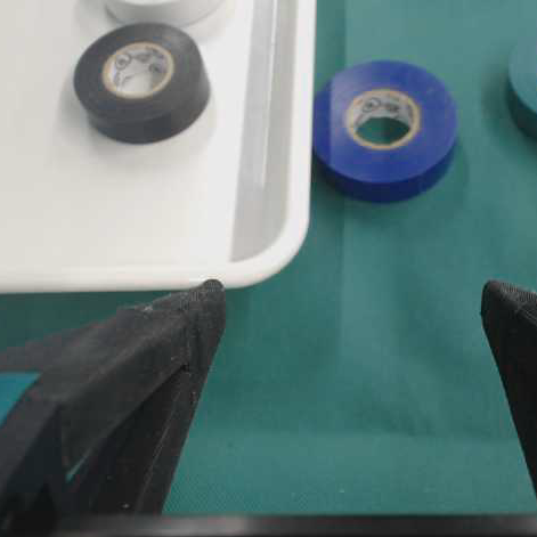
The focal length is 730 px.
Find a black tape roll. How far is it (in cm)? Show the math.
Pixel: (141, 82)
Opposite edges: (87, 111), (199, 55)
Size in pixels = √((199 - 87)² + (111 - 55)²) = 125 px
Real size ≈ 6.4 cm
Distance = focal length · real size / size in pixels = 730 · 6.4 / 125 = 37.4 cm
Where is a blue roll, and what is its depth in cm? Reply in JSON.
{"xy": [372, 171], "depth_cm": 34.3}
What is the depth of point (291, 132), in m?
0.324
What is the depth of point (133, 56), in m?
0.384
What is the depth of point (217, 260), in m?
0.345
